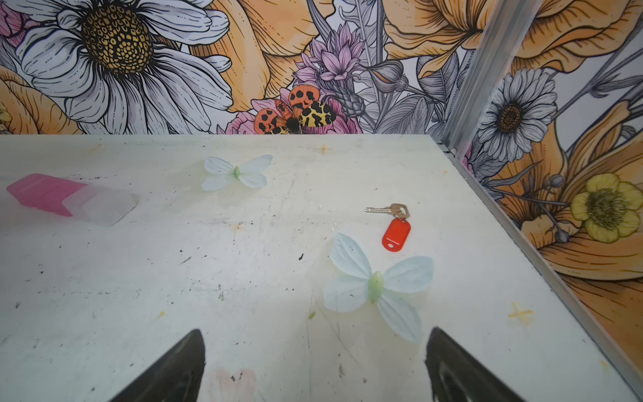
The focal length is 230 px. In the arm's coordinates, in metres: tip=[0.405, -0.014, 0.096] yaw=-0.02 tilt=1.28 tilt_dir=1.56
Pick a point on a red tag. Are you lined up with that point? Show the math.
Red tag: at (395, 226)
Going straight down, the gripper lands at: (316, 388)
Error right in the picture ≈ 0.088 m
Error up in the picture ≈ 0.142 m
Picture right, in the arm's axes = (cos(yaw), sin(yaw)) = (cos(-0.02), sin(-0.02)) = (1.000, -0.020)
Picture up, in the arm's axes = (-sin(yaw), cos(yaw)) = (0.020, 1.000)
Move = error right · picture right + error up · picture up = 0.088 · (1.000, -0.020) + 0.142 · (0.020, 1.000) = (0.091, 0.140) m
New position = tip + move = (0.405, -0.014) + (0.091, 0.140) = (0.496, 0.126) m
Length of the move = √(0.091² + 0.140²) = 0.167 m
Lined up (within 0.02 m)? 0.167 ≥ 0.02, so no
